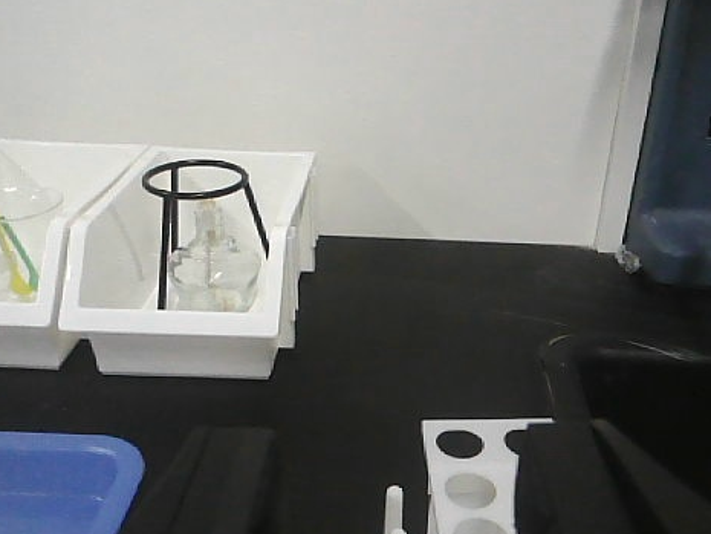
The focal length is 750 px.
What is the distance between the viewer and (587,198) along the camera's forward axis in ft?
2.518

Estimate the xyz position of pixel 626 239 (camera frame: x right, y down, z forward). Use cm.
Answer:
(27.4, -2.8, 75.5)

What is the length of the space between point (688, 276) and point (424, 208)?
26.7cm

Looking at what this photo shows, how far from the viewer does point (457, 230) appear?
79.8 centimetres

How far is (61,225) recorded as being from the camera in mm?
559

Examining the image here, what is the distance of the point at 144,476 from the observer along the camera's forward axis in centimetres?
48.5

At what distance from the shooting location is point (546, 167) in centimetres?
75.8

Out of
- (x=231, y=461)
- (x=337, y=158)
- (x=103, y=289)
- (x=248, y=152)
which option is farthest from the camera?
(x=337, y=158)

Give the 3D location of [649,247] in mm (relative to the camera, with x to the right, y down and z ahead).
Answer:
(274, -18, 695)

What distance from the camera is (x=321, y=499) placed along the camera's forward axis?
1.528 ft

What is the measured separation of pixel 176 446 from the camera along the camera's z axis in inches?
20.13

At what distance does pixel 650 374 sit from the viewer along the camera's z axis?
59.2 cm

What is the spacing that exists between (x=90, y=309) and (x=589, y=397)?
36.9 cm

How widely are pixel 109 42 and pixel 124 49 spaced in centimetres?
1.5

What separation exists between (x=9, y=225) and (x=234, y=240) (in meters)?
0.168

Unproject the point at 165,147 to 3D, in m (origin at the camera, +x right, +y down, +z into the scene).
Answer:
(-0.178, -0.112, 0.727)

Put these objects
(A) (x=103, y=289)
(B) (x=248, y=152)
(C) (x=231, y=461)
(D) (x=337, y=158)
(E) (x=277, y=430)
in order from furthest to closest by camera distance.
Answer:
(D) (x=337, y=158), (B) (x=248, y=152), (A) (x=103, y=289), (E) (x=277, y=430), (C) (x=231, y=461)

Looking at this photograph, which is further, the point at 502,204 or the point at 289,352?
the point at 502,204

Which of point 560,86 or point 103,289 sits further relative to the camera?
point 560,86

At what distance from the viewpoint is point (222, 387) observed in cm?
56.8

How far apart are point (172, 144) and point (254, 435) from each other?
0.711 metres

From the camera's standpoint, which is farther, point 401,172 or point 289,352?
point 401,172

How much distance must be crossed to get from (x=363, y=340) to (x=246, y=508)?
1.749 feet
